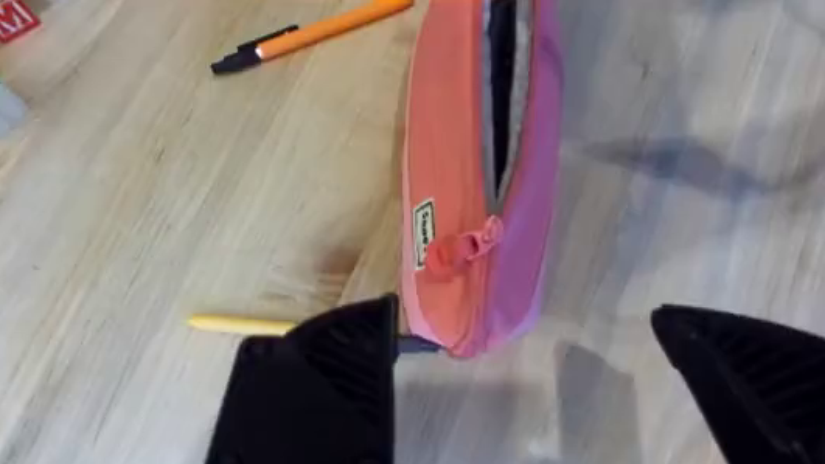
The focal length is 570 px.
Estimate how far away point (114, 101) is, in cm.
37.4
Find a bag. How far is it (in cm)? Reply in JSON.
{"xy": [485, 96], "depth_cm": 26.8}
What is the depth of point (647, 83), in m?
0.38
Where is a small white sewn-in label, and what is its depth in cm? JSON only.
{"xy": [426, 208], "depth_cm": 29.2}
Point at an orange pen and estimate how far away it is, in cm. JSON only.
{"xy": [271, 45], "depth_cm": 37.3}
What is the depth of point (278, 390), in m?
0.13
